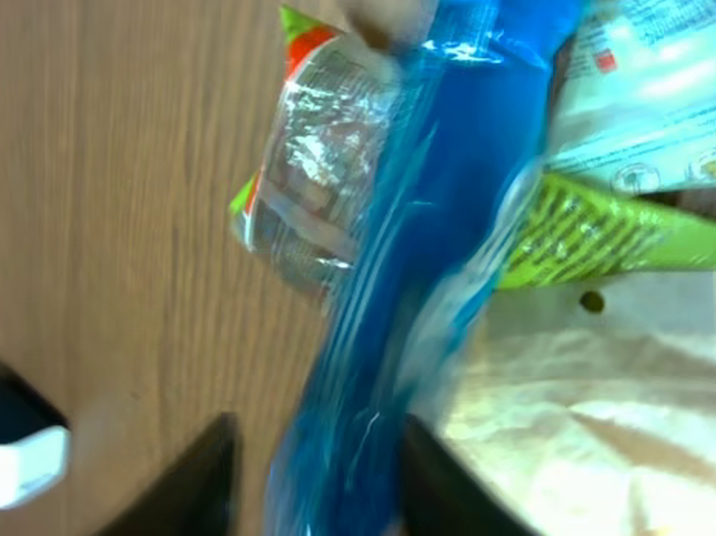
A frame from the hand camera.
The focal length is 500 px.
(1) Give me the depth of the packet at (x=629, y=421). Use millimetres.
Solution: 178 mm.
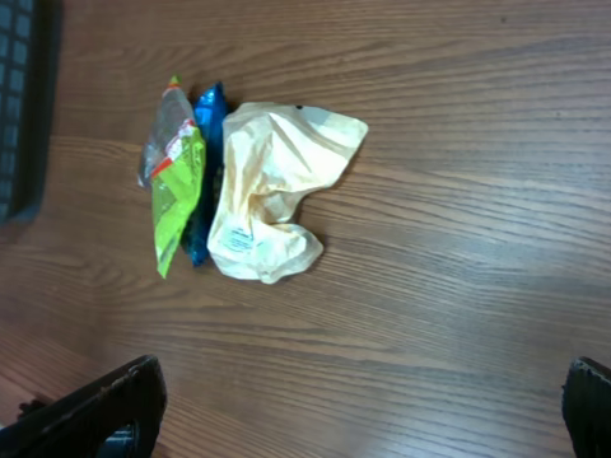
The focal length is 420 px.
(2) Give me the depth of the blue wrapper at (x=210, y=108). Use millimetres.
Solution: 420 mm.
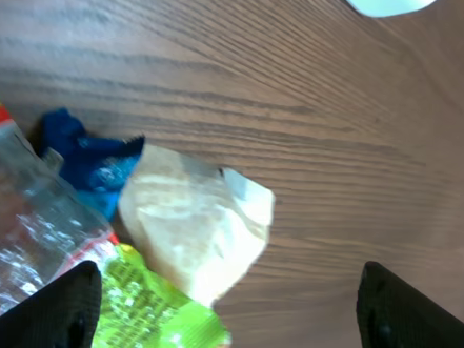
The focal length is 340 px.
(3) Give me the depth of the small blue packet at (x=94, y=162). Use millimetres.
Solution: 165 mm.
